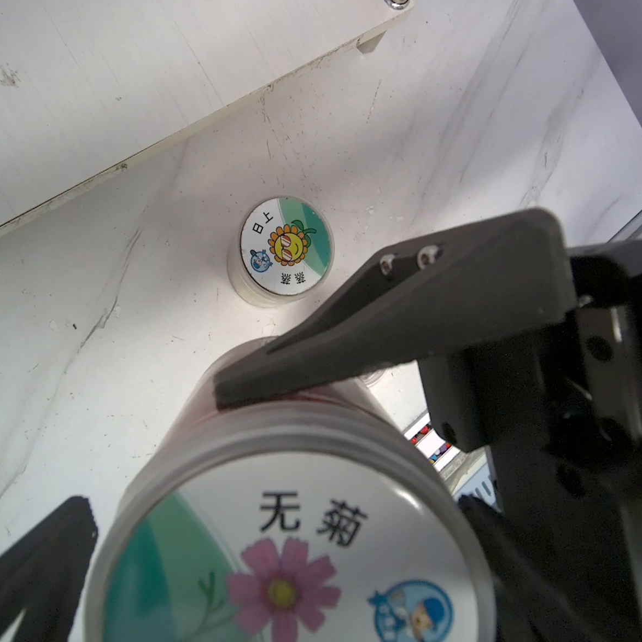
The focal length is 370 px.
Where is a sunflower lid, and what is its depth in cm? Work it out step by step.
Position in the image: (285, 235)
Edges: (286, 197), (286, 295)
Apparent size = 295 - 197 = 98 px
Physical size ≈ 7.6 cm
Distance = focal length * physical size / apparent size = 370 * 7.6 / 98 = 28.7 cm
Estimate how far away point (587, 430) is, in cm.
9.3
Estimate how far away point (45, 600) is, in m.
0.078
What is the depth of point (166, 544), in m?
0.067
